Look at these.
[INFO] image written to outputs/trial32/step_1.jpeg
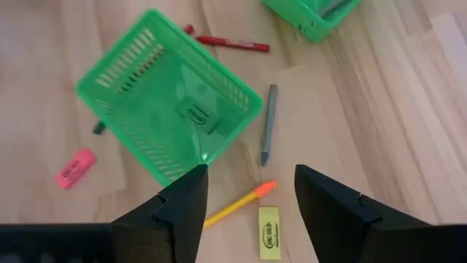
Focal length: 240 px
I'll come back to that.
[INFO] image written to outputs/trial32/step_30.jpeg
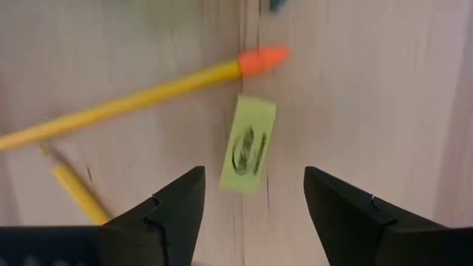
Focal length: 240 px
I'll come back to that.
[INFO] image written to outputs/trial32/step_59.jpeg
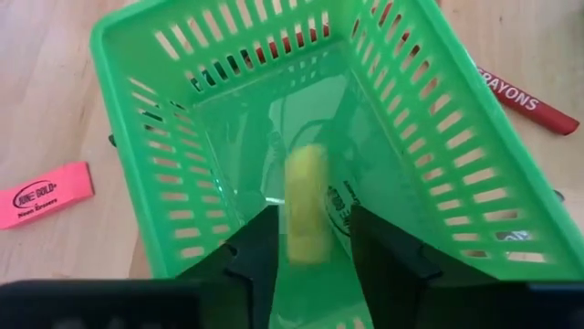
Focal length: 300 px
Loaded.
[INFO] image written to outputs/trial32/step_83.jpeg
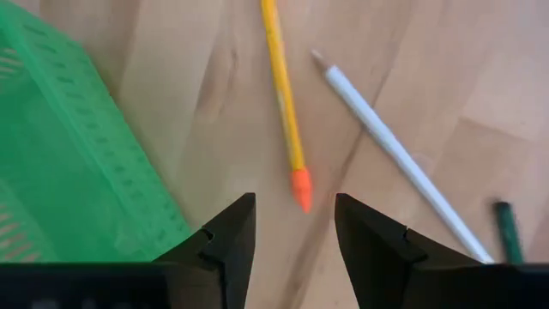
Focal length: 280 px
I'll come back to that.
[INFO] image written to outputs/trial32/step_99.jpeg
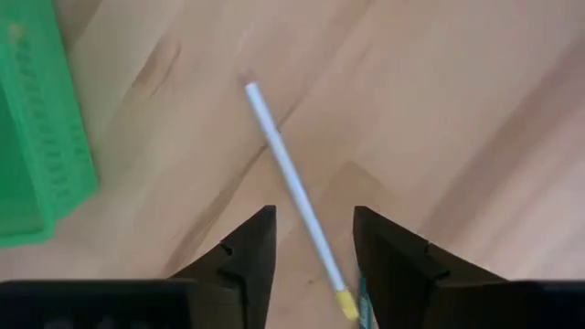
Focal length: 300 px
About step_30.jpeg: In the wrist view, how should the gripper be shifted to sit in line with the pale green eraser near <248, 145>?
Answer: Left: 0.1 inches, then up: 0.3 inches
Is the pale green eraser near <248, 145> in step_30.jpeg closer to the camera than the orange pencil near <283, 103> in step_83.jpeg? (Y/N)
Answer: Y
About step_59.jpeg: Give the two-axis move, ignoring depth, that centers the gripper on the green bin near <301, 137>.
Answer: Left: 0.2 inches, then up: 0.7 inches
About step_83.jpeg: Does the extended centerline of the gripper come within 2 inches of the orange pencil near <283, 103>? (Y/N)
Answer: Y
